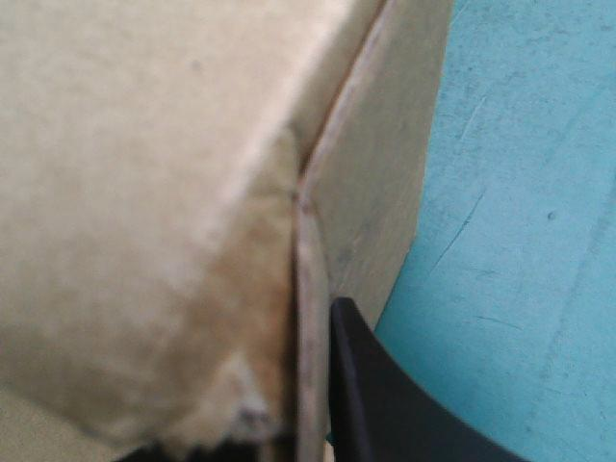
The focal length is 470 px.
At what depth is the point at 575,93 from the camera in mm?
231

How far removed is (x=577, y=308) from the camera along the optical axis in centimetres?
20.9

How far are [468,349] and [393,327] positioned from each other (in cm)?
3.4

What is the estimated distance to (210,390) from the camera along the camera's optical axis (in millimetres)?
70

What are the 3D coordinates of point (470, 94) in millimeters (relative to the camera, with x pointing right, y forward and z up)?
(83, 243, 58)

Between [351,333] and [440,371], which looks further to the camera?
[440,371]

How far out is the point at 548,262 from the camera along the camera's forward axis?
0.22 metres

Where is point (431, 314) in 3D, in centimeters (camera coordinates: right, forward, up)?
(5.8, 22.2, -4.9)

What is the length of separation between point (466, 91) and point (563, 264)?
0.313 feet

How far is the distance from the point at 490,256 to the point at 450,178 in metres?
0.04

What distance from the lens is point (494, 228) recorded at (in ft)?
0.74

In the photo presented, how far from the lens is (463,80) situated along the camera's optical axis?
0.24m

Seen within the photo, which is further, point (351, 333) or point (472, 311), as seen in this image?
point (472, 311)

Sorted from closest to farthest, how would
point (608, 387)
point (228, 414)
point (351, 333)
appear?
point (228, 414)
point (351, 333)
point (608, 387)

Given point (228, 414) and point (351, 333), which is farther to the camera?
point (351, 333)

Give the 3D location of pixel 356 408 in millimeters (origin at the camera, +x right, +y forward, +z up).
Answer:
(8, 73, -30)

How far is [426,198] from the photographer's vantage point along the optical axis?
0.24 meters

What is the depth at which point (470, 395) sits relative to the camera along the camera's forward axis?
210 mm

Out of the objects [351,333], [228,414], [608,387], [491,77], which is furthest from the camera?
[491,77]

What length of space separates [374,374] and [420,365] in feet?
0.48

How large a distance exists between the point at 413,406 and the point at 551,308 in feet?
0.54

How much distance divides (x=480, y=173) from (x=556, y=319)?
7.3 cm

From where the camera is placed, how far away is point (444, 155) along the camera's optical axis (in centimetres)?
23.9
